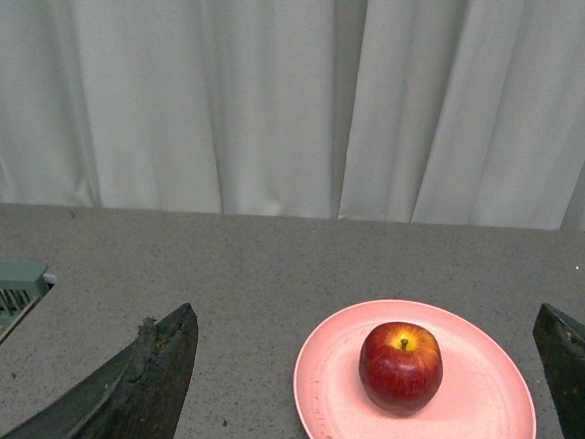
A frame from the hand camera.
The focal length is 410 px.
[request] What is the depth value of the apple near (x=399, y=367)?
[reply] Estimated at 34.8 centimetres.
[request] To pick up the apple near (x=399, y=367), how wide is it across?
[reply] Something like 7.3 centimetres.
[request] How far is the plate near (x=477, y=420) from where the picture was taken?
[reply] The depth is 38.3 centimetres.
